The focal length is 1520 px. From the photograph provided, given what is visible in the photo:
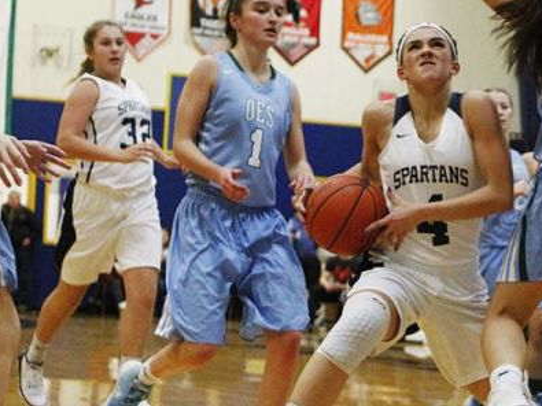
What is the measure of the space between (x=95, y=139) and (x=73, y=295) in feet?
2.64

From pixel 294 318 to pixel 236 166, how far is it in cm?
62

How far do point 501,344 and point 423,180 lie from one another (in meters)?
0.75

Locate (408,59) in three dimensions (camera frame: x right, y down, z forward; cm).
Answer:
(45, -47, 499)

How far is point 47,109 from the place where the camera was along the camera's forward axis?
67.7 ft

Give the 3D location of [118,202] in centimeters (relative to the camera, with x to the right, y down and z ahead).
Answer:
(-76, 0, 755)

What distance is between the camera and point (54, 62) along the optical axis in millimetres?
20626

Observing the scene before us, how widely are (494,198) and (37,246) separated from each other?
628 inches

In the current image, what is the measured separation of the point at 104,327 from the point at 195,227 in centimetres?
1134

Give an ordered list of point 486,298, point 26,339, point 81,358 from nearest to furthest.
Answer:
point 486,298 → point 81,358 → point 26,339

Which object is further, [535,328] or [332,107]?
[332,107]

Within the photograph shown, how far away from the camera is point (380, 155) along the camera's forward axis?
515 cm

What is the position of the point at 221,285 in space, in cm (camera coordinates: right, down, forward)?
(-18, 30, 550)

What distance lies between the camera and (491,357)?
175 inches

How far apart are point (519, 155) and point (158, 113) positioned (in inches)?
561

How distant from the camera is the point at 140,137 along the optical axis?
763 centimetres

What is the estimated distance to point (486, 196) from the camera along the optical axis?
15.9ft

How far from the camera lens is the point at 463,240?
16.3 ft

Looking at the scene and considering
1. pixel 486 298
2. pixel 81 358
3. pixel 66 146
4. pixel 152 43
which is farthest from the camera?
pixel 152 43

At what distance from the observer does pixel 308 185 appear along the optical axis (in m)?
5.19

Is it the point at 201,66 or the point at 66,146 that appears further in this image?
the point at 66,146

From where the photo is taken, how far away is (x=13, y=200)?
779 inches

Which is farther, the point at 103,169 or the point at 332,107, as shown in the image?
the point at 332,107
